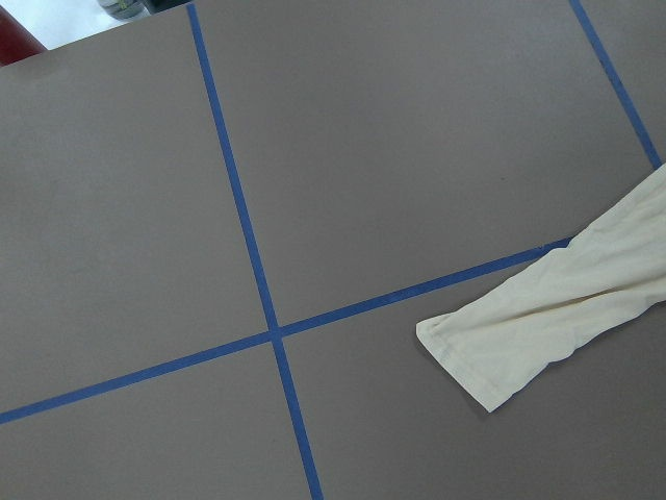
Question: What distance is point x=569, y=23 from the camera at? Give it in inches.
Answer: roughly 19.9in

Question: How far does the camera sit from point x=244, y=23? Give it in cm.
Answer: roughly 54.7cm

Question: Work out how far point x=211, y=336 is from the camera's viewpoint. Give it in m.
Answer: roughly 0.468m

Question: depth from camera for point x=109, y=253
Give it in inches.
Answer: roughly 19.7in

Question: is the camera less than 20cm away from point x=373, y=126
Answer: no

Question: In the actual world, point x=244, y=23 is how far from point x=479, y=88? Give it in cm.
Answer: roughly 27.1cm

